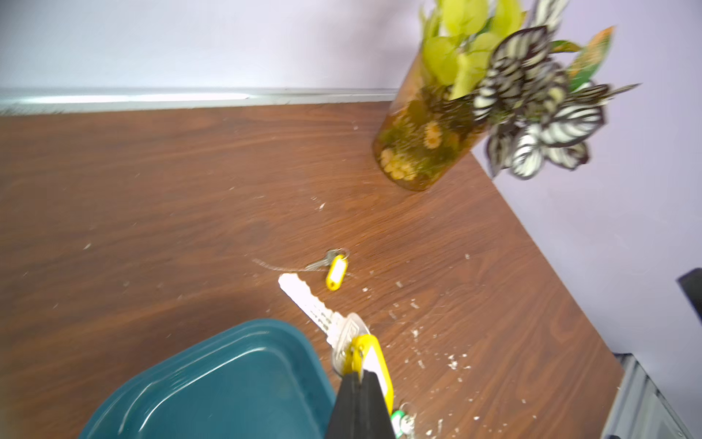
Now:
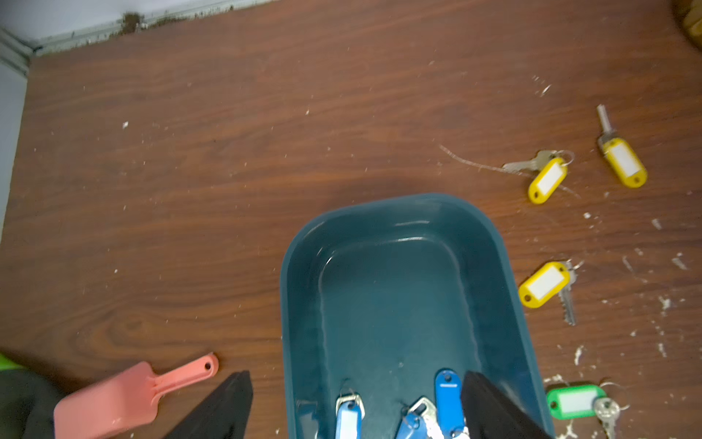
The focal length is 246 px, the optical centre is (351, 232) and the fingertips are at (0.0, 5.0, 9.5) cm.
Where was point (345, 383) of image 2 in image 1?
out of view
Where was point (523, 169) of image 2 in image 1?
[320, 267]
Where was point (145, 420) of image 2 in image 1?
out of view
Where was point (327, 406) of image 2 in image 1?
out of view
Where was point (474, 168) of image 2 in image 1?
[284, 273]
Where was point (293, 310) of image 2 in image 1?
out of view
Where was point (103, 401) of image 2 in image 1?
out of view
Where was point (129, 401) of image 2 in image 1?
out of view
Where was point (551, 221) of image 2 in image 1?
[346, 300]
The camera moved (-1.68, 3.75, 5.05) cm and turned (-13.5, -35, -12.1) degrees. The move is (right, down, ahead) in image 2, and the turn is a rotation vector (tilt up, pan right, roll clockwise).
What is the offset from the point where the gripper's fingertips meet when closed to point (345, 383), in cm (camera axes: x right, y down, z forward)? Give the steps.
In image 1: out of view, so can't triangulate
Estimated depth ≈ 22.3 cm
Right of the camera ≈ -0.6 cm
Down from the camera ≈ 12.7 cm
Offset = (right, down, depth) − fingertips = (-0.6, 12.7, 22.3) − (0.0, 5.0, 9.5) = (-0.6, 7.7, 12.8) cm
Is that point where the fingertips would close? no
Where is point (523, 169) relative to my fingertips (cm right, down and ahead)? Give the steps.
In image 1: (320, 267)
Lens distortion: small, but non-square pixels can throw off triangulation
Estimated depth ≈ 24.9 cm
Right of the camera ≈ 17.4 cm
Down from the camera ≈ -6.0 cm
Offset = (right, down, depth) − fingertips = (17.4, -6.0, 24.9) − (0.0, 5.0, 9.5) = (17.4, -11.0, 15.4) cm
Is that point where the fingertips would close? no
